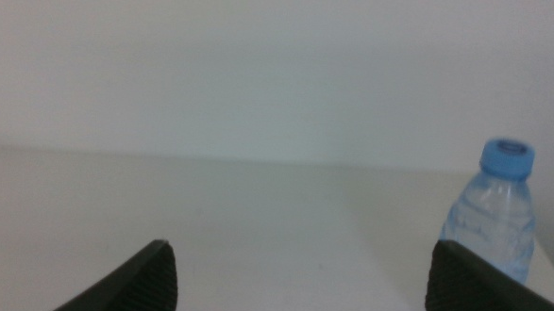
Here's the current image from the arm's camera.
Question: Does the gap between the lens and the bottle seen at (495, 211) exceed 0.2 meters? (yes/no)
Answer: yes

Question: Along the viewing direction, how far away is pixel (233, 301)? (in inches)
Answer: 15.0 inches

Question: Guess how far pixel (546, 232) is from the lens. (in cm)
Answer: 62.9 centimeters

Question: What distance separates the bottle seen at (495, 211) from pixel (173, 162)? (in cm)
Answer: 46.7 centimeters

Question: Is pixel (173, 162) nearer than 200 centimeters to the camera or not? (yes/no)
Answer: yes

